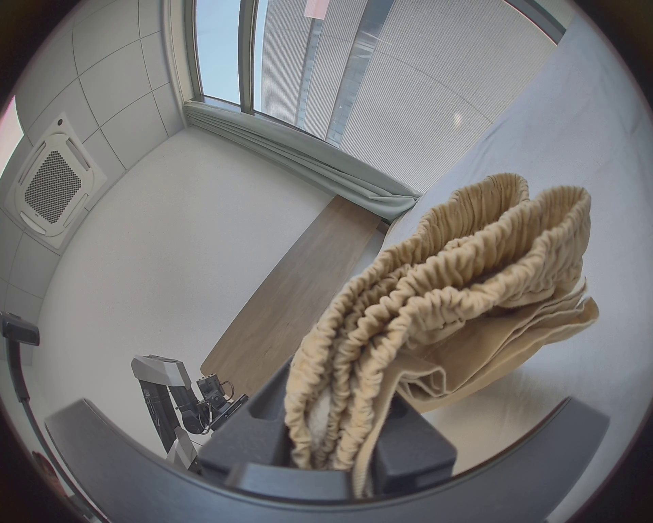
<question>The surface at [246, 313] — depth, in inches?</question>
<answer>35.4 inches</answer>
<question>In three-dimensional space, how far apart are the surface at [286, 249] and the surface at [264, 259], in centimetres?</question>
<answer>15.3 centimetres</answer>
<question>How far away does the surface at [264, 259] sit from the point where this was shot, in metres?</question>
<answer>1.060 metres</answer>
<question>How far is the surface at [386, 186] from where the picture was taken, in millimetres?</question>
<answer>1041 millimetres</answer>
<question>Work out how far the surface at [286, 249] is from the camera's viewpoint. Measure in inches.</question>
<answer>43.8 inches</answer>
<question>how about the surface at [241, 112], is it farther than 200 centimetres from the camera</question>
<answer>Nope</answer>
